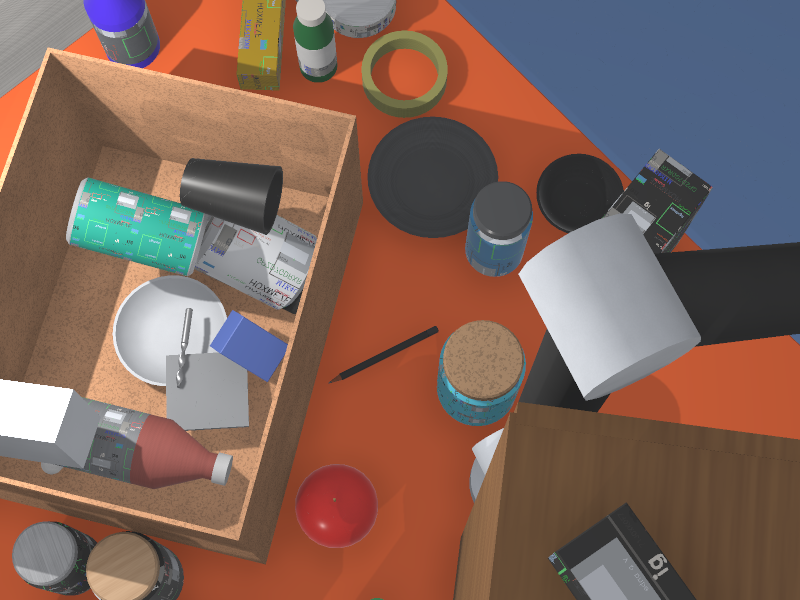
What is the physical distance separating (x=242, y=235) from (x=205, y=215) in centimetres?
5.4

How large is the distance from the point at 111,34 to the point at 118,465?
1.531 feet

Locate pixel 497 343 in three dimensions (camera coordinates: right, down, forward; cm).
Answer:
(9.3, 4.1, 120.5)

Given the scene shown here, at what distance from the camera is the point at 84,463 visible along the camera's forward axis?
1.16 metres

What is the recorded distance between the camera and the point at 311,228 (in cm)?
136.9

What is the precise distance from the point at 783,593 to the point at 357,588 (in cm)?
66.4

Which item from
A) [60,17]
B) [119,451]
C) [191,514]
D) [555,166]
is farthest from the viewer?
[60,17]

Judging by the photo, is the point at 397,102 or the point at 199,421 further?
the point at 397,102

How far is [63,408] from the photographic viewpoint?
3.661ft

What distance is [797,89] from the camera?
2240 mm

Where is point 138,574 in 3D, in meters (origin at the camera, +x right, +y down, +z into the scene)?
(-0.235, 0.246, 1.134)

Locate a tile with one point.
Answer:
[207,392]

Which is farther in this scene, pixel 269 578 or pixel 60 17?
pixel 60 17

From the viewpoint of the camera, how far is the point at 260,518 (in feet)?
3.79

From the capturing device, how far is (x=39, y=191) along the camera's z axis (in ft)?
4.08

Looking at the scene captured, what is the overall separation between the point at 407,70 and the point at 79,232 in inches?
17.50

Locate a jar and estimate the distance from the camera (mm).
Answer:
[259,260], 1251 mm

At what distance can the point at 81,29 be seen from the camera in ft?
5.29

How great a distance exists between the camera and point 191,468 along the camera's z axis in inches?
47.68
